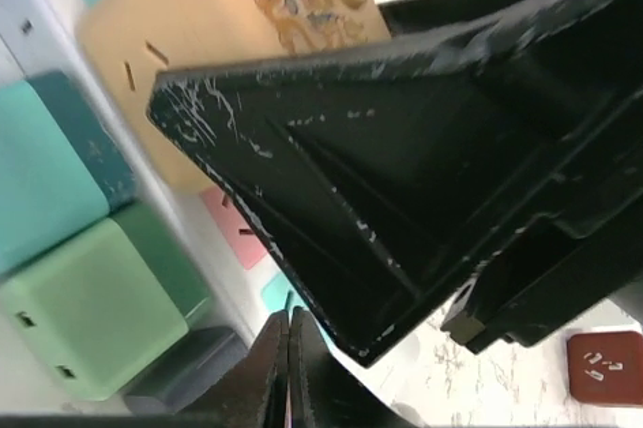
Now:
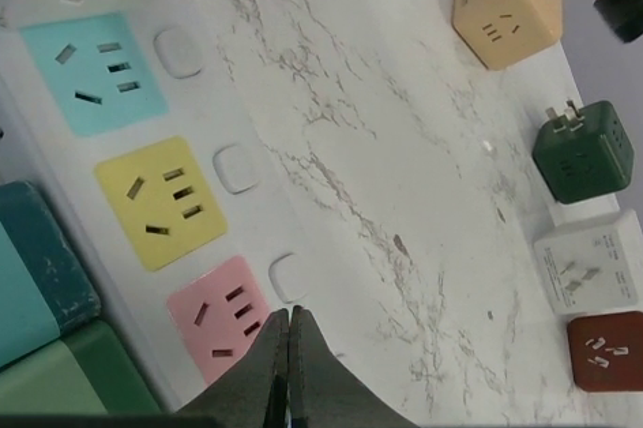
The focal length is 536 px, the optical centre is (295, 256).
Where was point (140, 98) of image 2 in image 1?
hidden
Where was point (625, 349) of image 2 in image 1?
[620, 365]
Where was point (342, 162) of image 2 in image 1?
hidden
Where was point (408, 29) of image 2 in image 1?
hidden
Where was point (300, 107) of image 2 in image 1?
hidden
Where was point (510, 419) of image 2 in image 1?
[513, 414]
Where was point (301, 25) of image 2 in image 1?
hidden
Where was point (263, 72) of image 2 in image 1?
hidden
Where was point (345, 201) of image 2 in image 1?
hidden
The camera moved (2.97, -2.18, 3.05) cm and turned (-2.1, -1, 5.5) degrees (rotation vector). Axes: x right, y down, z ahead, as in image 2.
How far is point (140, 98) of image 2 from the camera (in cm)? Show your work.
In image 1: hidden, so can't triangulate
Estimated depth: about 16.2 cm
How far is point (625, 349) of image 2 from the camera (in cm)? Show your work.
In image 1: (620, 365)
Lens distortion: small
With the camera's turn undone = (620, 365) rotated by (2.1, 1, -5.5) degrees = (639, 314)
Parallax in y = 314 - 349 = -35 px
Pixels from centre = 314 - 256 = 58 px
Depth = (focal length * move down - pixels from centre * move ahead) / parallax = (536 * (-2.18) - 58 * 3.05) / (-35) = (-1168.48 - 176.9) / (-35) = -1345.38 / (-35) = 38.4 cm
